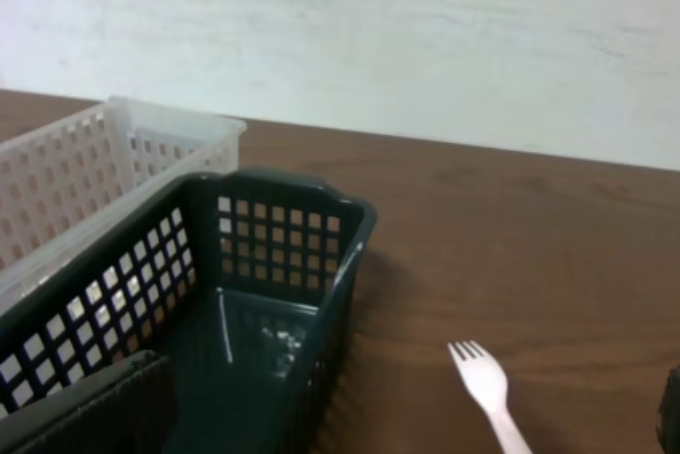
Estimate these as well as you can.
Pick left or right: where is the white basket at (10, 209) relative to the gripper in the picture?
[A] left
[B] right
A
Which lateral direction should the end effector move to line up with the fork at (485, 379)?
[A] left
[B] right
B
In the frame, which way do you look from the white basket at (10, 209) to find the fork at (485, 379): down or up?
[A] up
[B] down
B
